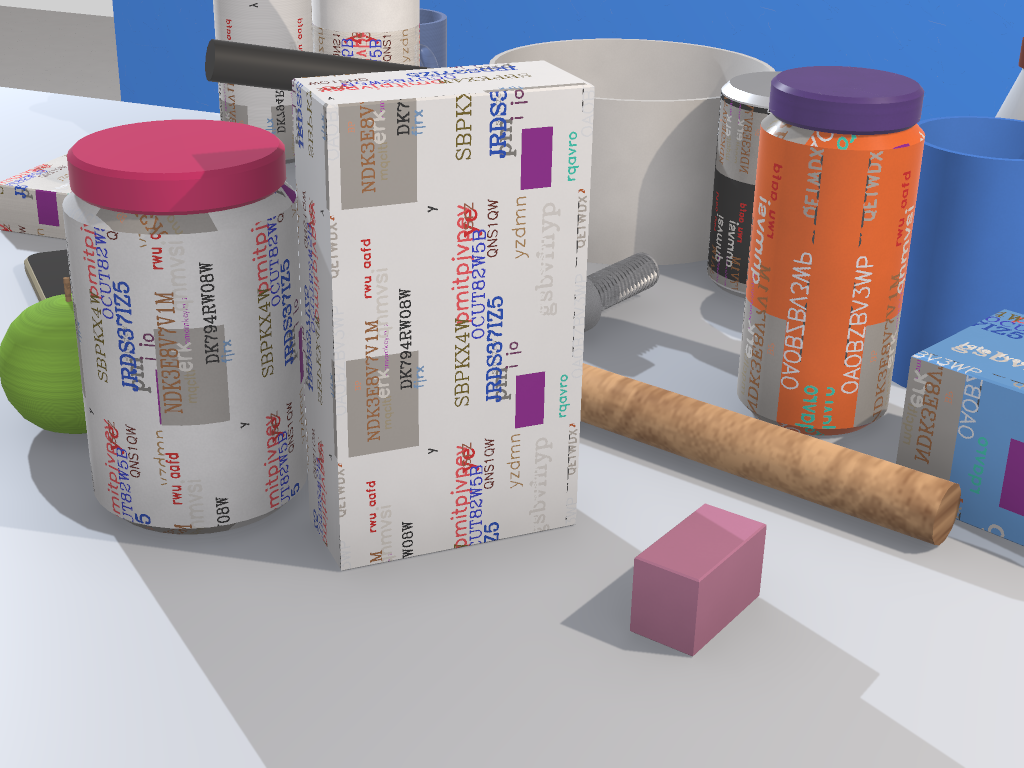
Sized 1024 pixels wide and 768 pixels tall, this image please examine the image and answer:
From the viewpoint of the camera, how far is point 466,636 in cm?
50.2

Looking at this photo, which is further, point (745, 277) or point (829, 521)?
point (745, 277)

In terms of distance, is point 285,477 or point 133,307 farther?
point 285,477

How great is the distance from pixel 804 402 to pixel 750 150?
181 millimetres

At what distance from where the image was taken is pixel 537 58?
93.8cm

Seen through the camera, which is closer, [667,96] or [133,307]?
[133,307]

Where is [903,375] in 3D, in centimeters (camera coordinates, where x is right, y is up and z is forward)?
(18.4, 0.4, 69.6)

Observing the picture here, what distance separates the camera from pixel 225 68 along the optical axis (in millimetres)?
777

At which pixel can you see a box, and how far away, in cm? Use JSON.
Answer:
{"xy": [442, 303], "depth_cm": 51.1}

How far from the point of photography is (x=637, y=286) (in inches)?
30.48

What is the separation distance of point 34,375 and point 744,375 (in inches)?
11.90

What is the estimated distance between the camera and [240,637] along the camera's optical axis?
19.63 inches

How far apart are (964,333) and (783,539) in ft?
0.379

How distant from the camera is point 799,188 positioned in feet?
1.980

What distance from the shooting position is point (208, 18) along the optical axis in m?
1.436

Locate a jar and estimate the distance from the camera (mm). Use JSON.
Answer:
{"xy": [829, 247], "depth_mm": 607}

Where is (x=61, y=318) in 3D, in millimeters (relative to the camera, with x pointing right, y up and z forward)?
(-185, 27, 608)

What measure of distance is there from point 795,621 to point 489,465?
12.3 cm

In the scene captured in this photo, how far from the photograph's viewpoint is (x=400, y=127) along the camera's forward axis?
480 mm
